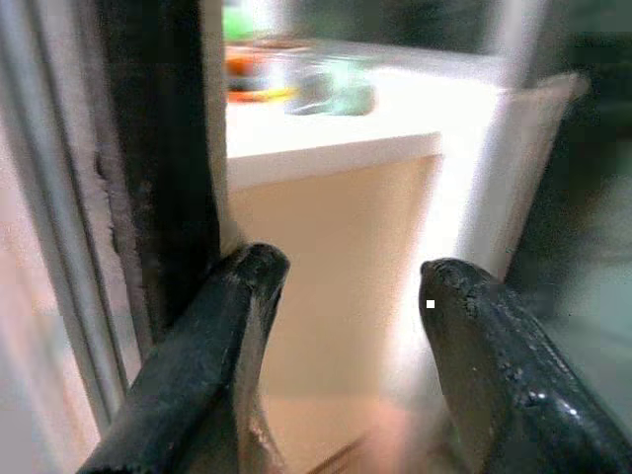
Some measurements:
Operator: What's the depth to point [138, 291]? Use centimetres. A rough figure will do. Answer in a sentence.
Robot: Point [138, 291] appears at a camera distance of 8 centimetres.
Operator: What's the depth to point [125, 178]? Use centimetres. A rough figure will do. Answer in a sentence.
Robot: Point [125, 178] appears at a camera distance of 7 centimetres.
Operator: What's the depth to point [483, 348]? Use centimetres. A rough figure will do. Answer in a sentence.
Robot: Point [483, 348] appears at a camera distance of 7 centimetres.
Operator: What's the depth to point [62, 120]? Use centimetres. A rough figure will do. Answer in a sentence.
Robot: Point [62, 120] appears at a camera distance of 7 centimetres.
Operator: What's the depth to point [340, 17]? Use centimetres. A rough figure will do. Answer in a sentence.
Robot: Point [340, 17] appears at a camera distance of 86 centimetres.
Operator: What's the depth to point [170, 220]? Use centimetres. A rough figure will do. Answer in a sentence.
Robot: Point [170, 220] appears at a camera distance of 7 centimetres.
